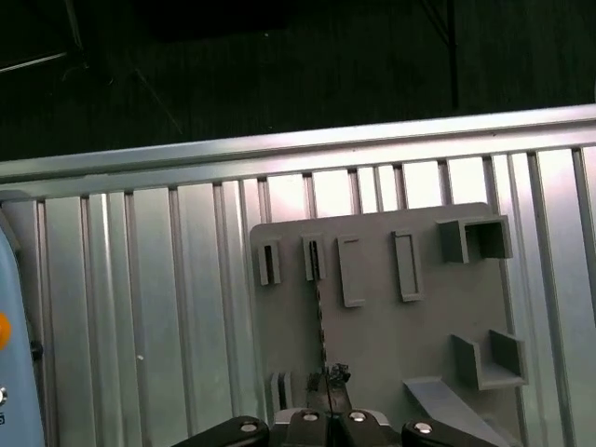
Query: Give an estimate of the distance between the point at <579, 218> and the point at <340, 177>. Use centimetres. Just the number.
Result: 21.4
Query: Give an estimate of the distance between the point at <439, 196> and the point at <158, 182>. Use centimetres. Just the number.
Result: 24.6
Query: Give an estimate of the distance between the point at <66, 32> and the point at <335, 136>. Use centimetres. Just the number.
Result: 122.1
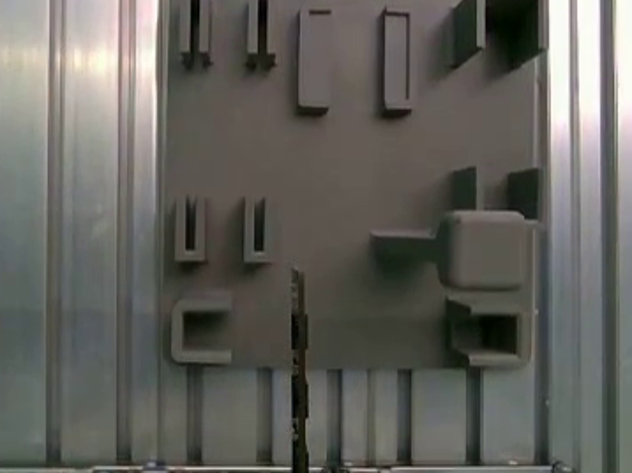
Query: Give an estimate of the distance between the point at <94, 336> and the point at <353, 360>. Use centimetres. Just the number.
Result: 14.6
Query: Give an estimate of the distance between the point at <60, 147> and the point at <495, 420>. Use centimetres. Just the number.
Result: 29.0
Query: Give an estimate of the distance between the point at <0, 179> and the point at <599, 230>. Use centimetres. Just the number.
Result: 34.1
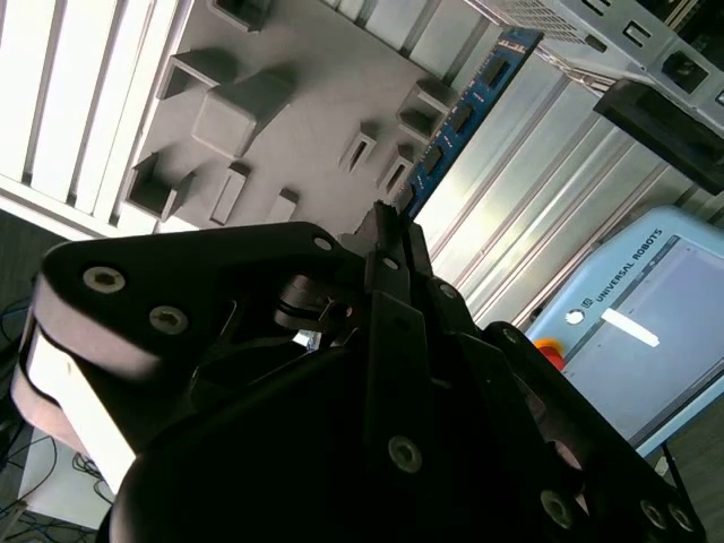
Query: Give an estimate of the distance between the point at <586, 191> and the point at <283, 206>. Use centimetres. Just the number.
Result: 26.7
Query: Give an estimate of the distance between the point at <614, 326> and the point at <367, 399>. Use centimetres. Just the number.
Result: 43.1
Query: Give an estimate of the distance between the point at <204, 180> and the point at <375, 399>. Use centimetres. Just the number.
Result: 36.0
